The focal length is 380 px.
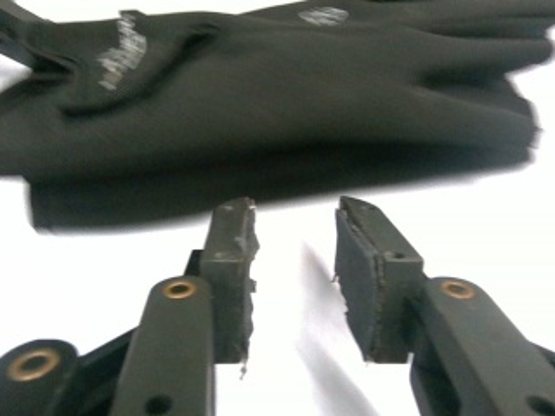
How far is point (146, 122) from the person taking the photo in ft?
0.412

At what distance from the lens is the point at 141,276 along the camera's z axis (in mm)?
119

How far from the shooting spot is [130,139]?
12.5 cm

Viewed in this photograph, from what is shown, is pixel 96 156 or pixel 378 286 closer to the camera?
pixel 378 286

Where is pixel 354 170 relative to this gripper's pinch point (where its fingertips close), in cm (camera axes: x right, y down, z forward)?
(2.6, -2.1, 4.0)

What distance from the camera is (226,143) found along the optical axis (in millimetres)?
129

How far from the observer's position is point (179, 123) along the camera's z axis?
125mm

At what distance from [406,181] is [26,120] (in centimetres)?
14.7

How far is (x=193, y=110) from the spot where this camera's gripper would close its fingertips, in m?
0.053

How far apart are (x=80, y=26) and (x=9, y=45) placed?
0.096 ft

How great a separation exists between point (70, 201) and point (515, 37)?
8.00 inches

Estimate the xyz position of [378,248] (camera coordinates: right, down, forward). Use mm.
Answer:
(21, 8, 78)

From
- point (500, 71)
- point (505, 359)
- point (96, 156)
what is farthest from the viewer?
point (500, 71)

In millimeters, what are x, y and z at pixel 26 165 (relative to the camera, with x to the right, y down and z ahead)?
(-87, -15, 127)

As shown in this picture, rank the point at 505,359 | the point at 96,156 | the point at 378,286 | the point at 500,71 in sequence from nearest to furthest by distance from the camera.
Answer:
the point at 505,359
the point at 378,286
the point at 96,156
the point at 500,71

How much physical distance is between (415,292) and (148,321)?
51mm

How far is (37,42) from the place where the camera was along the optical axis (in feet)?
0.494

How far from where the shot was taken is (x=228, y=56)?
0.451ft

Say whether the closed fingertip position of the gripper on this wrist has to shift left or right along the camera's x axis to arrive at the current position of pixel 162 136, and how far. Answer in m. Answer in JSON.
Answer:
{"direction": "left", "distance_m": 0.043}

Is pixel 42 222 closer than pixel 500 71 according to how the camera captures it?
Yes

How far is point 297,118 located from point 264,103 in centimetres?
1.2

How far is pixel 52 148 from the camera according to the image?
12.5cm

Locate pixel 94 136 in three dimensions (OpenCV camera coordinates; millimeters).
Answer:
(-62, -24, 125)

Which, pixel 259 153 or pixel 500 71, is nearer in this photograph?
pixel 259 153

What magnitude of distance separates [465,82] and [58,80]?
0.563 ft

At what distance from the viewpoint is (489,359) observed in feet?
0.180

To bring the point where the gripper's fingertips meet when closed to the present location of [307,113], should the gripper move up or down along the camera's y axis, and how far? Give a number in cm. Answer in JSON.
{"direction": "up", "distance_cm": 3.9}
